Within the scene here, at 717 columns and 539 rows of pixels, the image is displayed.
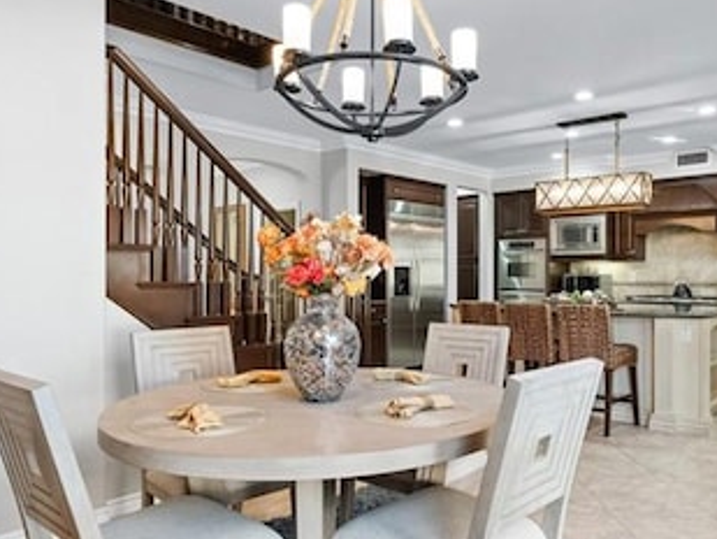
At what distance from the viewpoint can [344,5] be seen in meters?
2.12

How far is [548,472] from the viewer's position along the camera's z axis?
65.6 inches

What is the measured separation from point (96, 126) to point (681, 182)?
6.14 metres

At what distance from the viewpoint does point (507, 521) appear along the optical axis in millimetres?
1556

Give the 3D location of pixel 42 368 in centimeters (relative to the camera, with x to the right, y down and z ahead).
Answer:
(-136, 43, 289)

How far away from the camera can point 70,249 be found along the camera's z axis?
118 inches

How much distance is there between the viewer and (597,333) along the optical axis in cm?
443

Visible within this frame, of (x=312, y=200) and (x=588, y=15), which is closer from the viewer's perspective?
(x=588, y=15)

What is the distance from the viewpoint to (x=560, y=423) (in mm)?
1613

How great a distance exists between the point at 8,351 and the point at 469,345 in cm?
199

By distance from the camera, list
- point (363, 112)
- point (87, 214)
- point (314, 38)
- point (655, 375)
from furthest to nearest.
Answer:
point (655, 375), point (314, 38), point (87, 214), point (363, 112)

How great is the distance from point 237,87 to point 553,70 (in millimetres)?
2232

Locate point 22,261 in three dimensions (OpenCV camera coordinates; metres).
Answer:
(-1.42, -0.03, 2.85)

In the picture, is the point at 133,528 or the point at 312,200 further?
the point at 312,200

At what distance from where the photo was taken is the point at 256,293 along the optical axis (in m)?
4.18

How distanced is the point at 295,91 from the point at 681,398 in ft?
12.6

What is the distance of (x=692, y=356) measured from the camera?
4.56m

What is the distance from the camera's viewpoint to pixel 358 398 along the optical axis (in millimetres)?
2213

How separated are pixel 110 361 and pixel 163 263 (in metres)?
0.64

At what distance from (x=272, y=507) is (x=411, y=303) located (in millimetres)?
4139

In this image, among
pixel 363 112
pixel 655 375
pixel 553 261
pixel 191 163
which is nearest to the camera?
pixel 363 112

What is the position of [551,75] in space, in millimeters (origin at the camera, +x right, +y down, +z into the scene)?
(1375, -1367, 4358)

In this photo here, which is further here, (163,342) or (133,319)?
(133,319)
